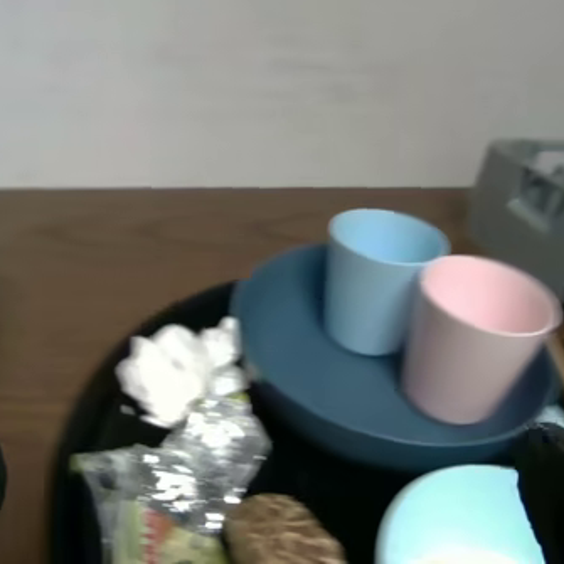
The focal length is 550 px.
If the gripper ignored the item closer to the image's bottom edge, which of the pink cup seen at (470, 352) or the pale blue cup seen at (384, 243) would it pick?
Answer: the pale blue cup
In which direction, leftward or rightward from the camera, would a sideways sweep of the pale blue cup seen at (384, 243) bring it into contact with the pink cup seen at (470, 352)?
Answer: rightward
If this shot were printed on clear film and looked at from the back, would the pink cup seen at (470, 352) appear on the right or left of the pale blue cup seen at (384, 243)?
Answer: left
